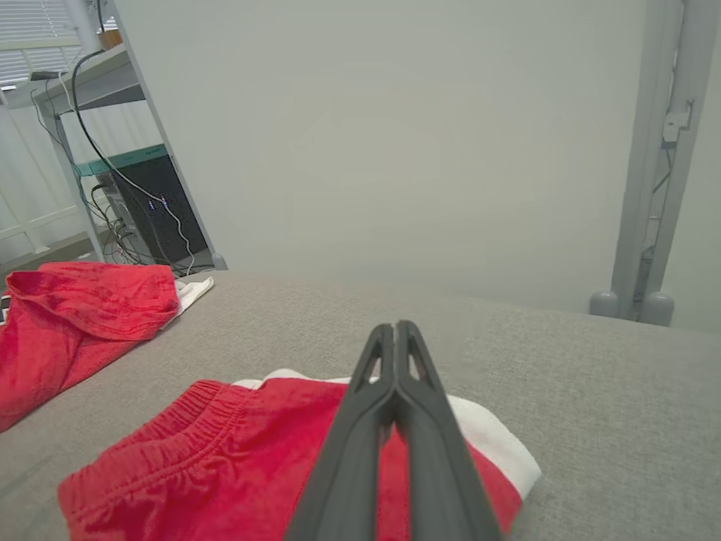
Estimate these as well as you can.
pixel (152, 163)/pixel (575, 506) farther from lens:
pixel (152, 163)
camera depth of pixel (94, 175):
1.732 metres
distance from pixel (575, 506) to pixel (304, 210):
0.749 metres
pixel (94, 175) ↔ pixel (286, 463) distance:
2.002 metres
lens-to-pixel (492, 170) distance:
0.571 metres
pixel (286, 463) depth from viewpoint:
0.159 metres
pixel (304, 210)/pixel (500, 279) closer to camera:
pixel (500, 279)
